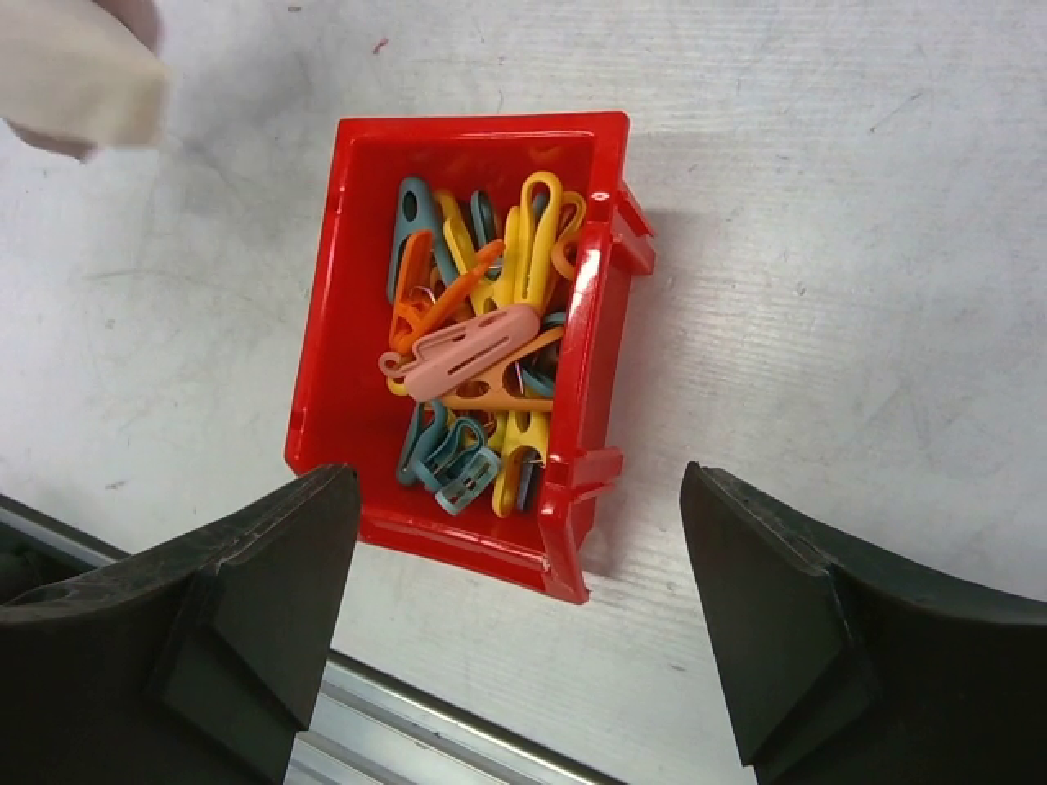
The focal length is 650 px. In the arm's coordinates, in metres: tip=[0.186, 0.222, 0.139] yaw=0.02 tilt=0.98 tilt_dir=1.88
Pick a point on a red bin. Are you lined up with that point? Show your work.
Red bin: at (347, 421)
Spot straight below the gripper: (611, 453)
Gap right in the picture ≈ -0.116 m
Gap up in the picture ≈ 0.012 m
Picture right, in the arm's axes = (cos(yaw), sin(yaw)) = (cos(0.02), sin(0.02)) = (1.000, 0.020)
Picture up, in the arm's axes = (-sin(yaw), cos(yaw)) = (-0.020, 1.000)
Move = gap right · picture right + gap up · picture up = -0.116 · (1.000, 0.020) + 0.012 · (-0.020, 1.000) = (-0.116, 0.010) m
Target = tip + move = (0.186, 0.222) + (-0.116, 0.010) = (0.070, 0.232) m
Length of the move = √((-0.116)² + 0.010²) = 0.116 m
Lined up (within 0.02 m)? 0.116 ≥ 0.02, so no
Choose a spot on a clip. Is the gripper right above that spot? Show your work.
Clip: at (416, 208)
Spot straight below the gripper: (611, 453)
Gap right in the picture ≈ -0.089 m
Gap up in the picture ≈ 0.105 m
Picture right, in the arm's axes = (cos(yaw), sin(yaw)) = (cos(0.02), sin(0.02)) = (1.000, 0.020)
Picture up, in the arm's axes = (-sin(yaw), cos(yaw)) = (-0.020, 1.000)
Move = gap right · picture right + gap up · picture up = -0.089 · (1.000, 0.020) + 0.105 · (-0.020, 1.000) = (-0.091, 0.103) m
Target = tip + move = (0.186, 0.222) + (-0.091, 0.103) = (0.095, 0.325) m
Length of the move = √((-0.091)² + 0.103²) = 0.137 m
Lined up (within 0.02 m)? 0.137 ≥ 0.02, so no
